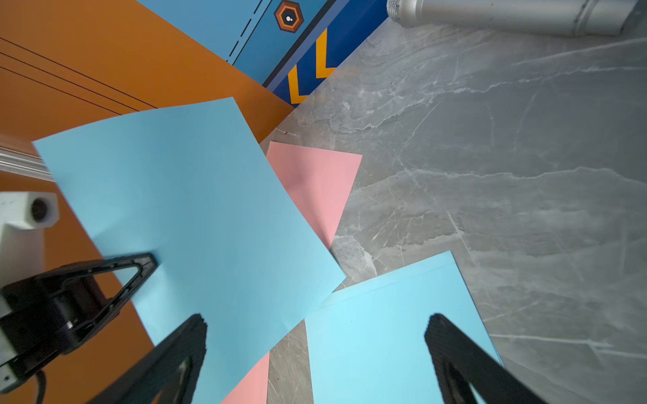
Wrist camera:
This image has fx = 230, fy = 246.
### What's the z-distance of the spot at pixel (421, 153) from the camera? I need it in m. Use a full sentence.
The spot at pixel (421, 153) is at a depth of 0.256 m.

### What is the depth separation between the spot at pixel (228, 373) and the spot at pixel (302, 368), the farther of the two? I need it in m. Use a full sentence.
The spot at pixel (302, 368) is more remote from the camera than the spot at pixel (228, 373) by 0.063 m.

### Give me the depth of the spot at pixel (477, 301). I need it in m. Use a full sentence.
Relative to the camera, the spot at pixel (477, 301) sits at a depth of 0.186 m.

### Which of the spot at pixel (230, 94) and the spot at pixel (195, 292) is the camera farther from? Use a full sentence.
Comparing the spot at pixel (195, 292) and the spot at pixel (230, 94), the more distant object is the spot at pixel (230, 94).

### What depth would a depth sensor at the camera report for the spot at pixel (214, 204)? I need it in m. Use a full sentence.
From the viewpoint of this photo, the spot at pixel (214, 204) is 0.275 m away.

